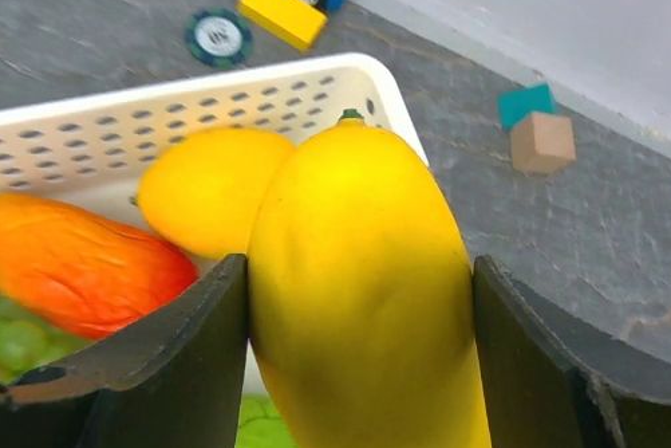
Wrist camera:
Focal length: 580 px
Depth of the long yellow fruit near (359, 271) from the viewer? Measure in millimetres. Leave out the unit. 125
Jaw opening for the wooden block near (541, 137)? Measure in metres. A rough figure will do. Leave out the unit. 0.04
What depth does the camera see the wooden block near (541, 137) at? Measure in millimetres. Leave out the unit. 374
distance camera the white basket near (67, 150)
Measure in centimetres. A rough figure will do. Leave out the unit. 26
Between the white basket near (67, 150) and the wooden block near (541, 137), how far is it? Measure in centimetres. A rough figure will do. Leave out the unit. 27
